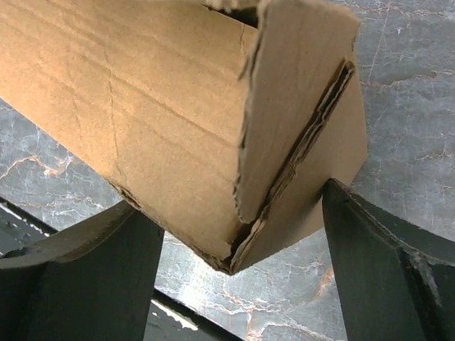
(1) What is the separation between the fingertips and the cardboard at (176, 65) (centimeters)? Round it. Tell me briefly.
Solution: Distance from the fingertips to the cardboard at (176, 65): 7 cm.
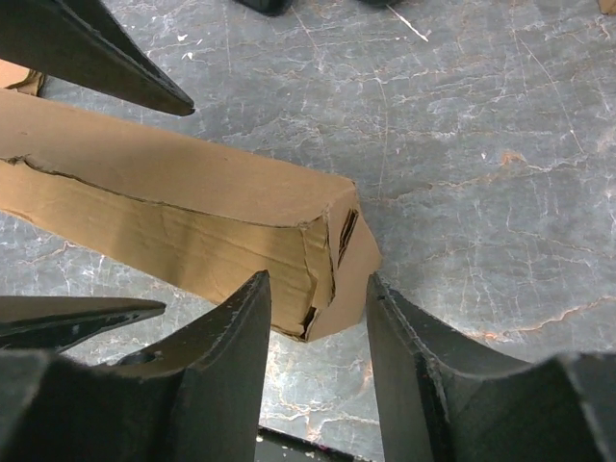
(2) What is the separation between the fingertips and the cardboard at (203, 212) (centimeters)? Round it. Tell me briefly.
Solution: Distance from the fingertips to the cardboard at (203, 212): 5 cm.
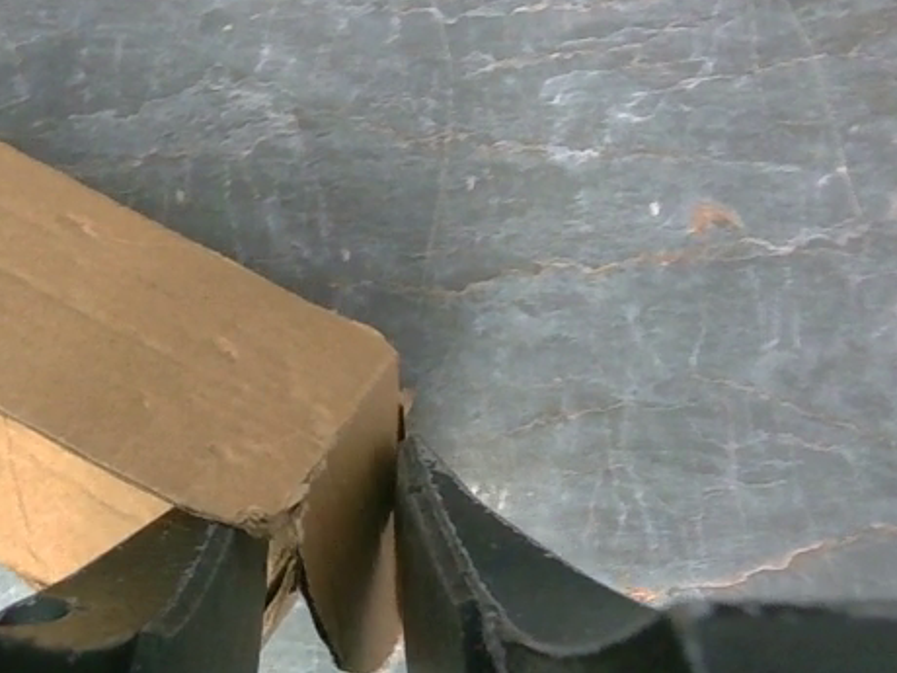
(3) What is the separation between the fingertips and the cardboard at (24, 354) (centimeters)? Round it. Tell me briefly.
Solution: Distance from the fingertips to the cardboard at (24, 354): 5 cm.
